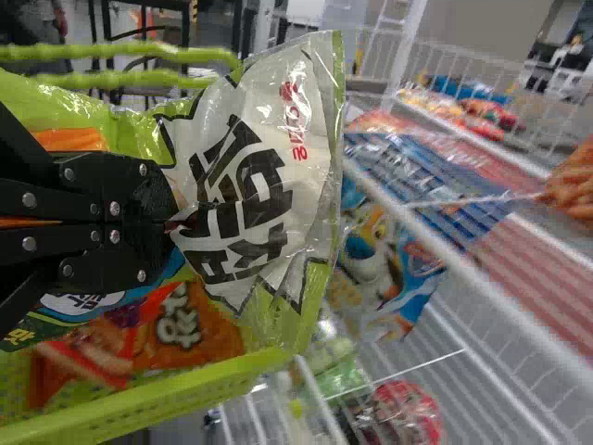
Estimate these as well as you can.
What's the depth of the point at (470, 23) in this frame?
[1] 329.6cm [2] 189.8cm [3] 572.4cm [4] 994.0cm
[2] 189.8cm
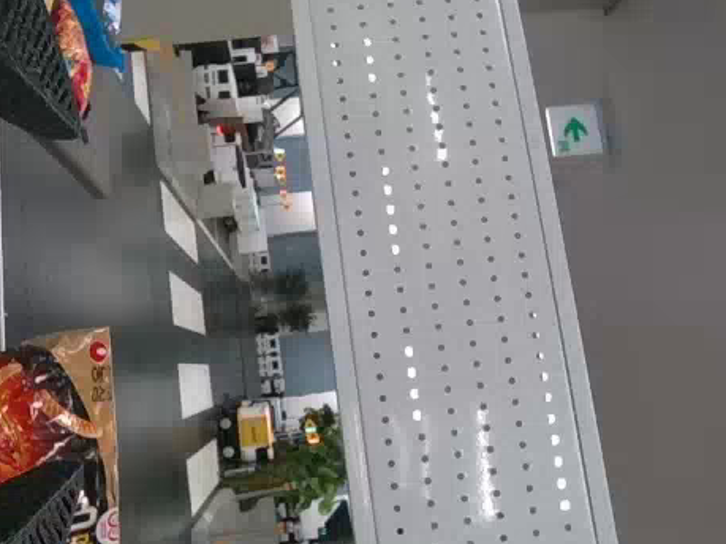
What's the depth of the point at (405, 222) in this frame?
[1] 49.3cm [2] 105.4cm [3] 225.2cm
[1] 49.3cm
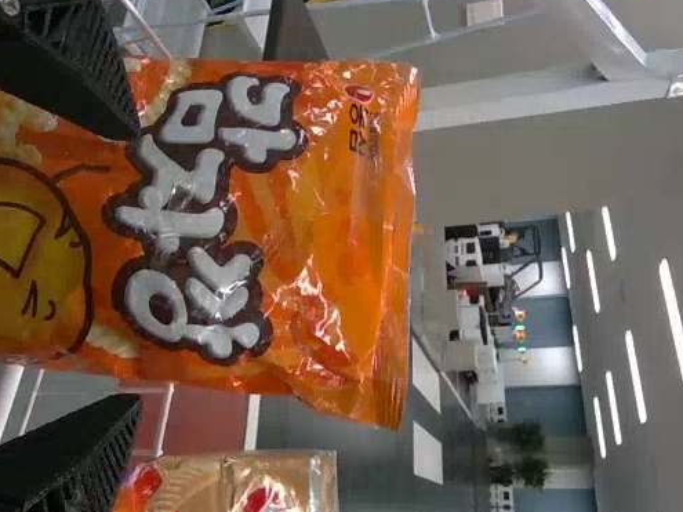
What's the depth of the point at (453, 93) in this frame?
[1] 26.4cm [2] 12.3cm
[1] 26.4cm
